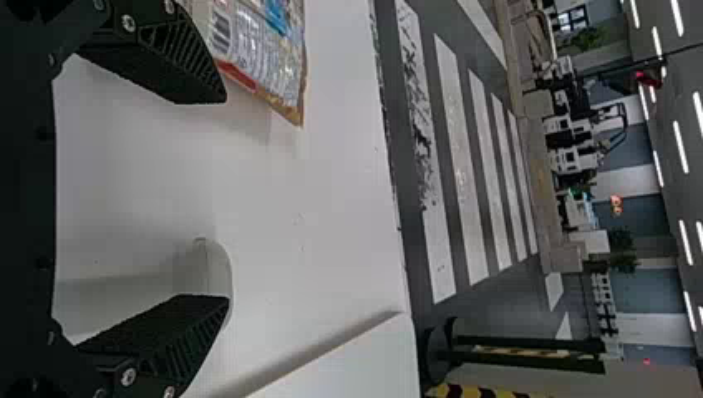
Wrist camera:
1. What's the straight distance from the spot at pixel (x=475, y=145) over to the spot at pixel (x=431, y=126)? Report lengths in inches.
43.5 in.
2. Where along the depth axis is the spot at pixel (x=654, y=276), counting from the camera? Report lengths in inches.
443.1 in.
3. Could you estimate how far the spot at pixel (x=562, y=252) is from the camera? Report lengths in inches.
227.4 in.
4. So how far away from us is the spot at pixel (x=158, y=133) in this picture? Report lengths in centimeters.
28.6 cm.
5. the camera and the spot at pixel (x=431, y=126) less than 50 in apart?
Nope.
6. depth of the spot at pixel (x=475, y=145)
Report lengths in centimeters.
373.2 cm.
